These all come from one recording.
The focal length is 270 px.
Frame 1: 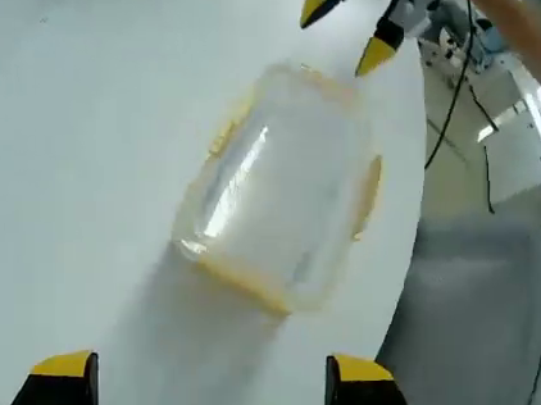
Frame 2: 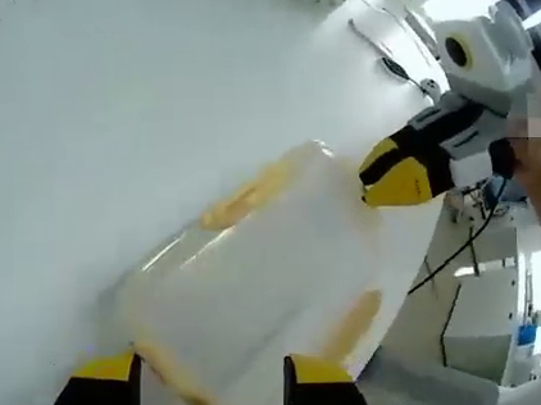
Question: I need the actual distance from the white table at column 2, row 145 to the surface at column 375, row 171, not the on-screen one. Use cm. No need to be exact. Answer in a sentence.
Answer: It's about 29 centimetres.

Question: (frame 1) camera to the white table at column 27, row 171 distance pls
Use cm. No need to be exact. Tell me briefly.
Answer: Estimated at 17 centimetres.

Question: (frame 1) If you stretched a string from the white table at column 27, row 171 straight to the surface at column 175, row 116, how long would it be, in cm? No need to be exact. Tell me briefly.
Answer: Approximately 15 centimetres.

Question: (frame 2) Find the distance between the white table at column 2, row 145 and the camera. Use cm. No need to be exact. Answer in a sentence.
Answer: The depth is 13 centimetres.

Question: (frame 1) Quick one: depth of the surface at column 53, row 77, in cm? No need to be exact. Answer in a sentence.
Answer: I'd say 21 centimetres.

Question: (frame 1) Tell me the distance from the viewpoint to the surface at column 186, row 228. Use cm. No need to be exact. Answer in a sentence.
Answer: The surface at column 186, row 228 sits about 21 centimetres away.

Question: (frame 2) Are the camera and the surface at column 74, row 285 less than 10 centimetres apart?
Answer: Nope.

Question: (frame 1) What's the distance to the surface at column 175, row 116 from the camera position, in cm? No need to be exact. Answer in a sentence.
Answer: The surface at column 175, row 116 sits about 24 centimetres away.

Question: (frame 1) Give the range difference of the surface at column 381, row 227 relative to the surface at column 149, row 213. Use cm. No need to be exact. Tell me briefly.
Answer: 7 centimetres behind.

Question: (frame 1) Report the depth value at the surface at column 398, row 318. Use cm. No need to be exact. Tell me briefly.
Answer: About 27 centimetres.

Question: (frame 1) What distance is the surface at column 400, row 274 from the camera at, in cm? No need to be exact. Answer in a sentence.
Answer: The surface at column 400, row 274 sits about 27 centimetres away.

